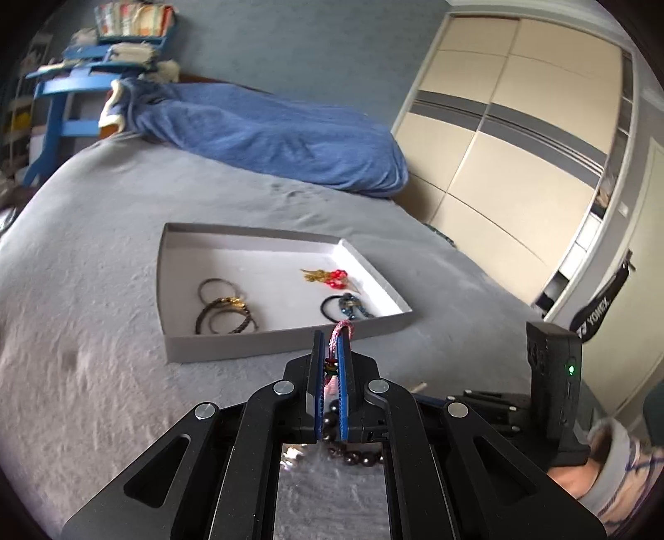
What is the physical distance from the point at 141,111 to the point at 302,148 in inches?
27.05

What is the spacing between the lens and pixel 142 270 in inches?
9.22

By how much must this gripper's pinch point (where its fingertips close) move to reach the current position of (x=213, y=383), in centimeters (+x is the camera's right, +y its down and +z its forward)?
(-9.4, 5.2, 4.6)

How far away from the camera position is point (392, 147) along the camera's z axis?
1118 mm

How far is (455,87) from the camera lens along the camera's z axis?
1.40m

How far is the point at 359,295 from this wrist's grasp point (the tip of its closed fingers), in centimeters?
24.5

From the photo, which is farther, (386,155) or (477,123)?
(477,123)

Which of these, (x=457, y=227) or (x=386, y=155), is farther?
(x=457, y=227)

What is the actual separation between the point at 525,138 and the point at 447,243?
38.47 inches

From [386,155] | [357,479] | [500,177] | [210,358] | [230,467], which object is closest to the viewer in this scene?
[230,467]

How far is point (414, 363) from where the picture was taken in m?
0.29

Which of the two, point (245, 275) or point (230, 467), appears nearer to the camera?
point (230, 467)

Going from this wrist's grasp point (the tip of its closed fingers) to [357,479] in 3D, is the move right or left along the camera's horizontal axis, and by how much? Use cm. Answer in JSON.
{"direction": "right", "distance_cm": 2.0}

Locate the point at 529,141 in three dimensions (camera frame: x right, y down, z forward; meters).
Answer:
(1.159, -0.780, 1.009)

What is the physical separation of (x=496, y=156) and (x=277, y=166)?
1.29 metres

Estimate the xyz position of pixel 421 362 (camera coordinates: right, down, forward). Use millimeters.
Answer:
(112, 111, 297)

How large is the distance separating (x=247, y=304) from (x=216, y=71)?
1.70 metres

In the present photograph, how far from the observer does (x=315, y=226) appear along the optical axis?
1.853 feet

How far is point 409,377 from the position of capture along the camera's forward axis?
26.7 cm

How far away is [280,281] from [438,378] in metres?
0.24

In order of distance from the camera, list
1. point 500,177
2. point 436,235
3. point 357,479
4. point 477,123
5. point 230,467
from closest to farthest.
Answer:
point 230,467
point 357,479
point 436,235
point 500,177
point 477,123

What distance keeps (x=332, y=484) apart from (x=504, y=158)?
5.547 ft

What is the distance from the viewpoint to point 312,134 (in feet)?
3.30

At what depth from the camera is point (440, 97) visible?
1.53m

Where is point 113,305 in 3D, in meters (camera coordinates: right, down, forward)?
(-0.213, 0.030, 0.180)

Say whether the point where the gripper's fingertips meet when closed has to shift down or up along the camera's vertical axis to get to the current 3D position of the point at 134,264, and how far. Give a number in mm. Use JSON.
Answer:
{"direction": "up", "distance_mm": 47}

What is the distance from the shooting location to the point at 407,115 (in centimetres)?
183.7
